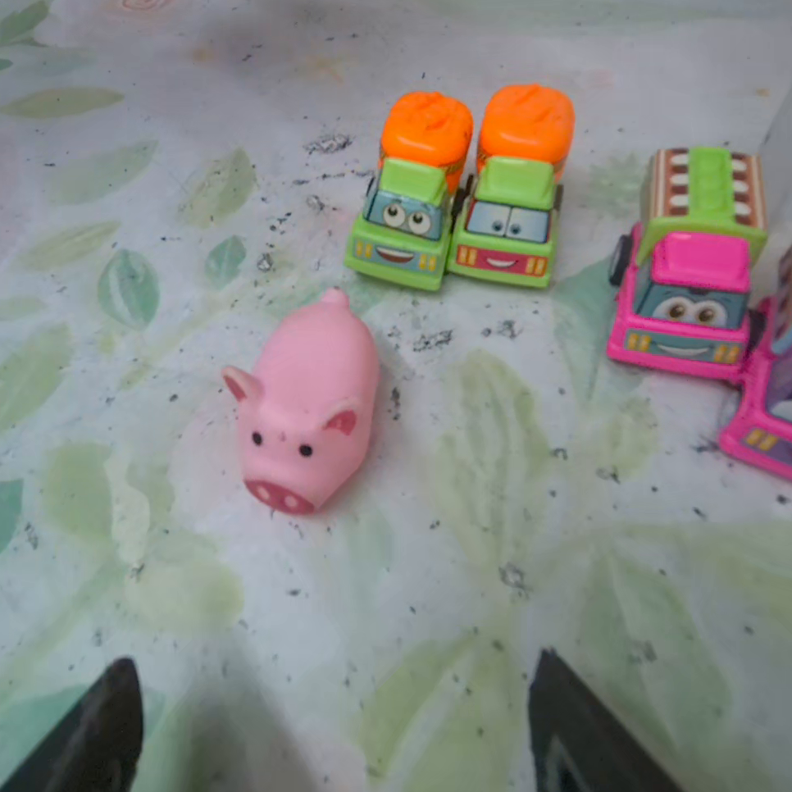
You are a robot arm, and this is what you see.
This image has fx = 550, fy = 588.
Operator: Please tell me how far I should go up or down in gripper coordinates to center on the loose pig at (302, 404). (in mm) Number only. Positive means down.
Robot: -28
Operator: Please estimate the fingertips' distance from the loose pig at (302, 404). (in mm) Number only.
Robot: 50
